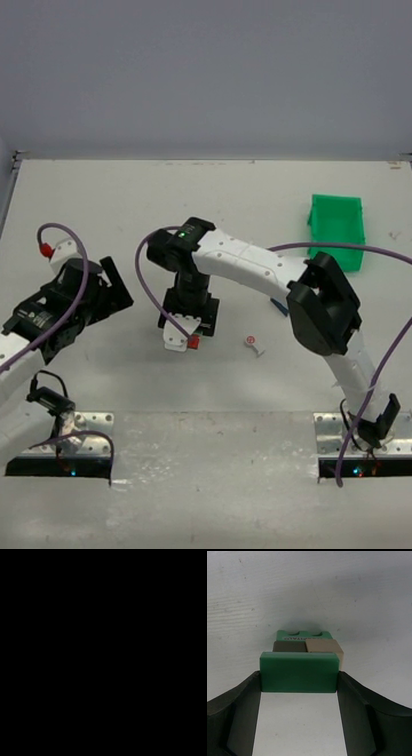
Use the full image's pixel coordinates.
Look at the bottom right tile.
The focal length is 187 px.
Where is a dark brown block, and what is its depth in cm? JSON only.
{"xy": [289, 646], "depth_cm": 16.1}
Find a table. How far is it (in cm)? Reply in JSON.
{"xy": [360, 576], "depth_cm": 18.6}
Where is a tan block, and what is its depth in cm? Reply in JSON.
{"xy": [323, 647], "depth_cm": 15.9}
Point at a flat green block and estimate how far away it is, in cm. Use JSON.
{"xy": [299, 671], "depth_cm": 13.6}
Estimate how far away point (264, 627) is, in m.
0.200
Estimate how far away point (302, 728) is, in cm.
27.0
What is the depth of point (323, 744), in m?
0.289
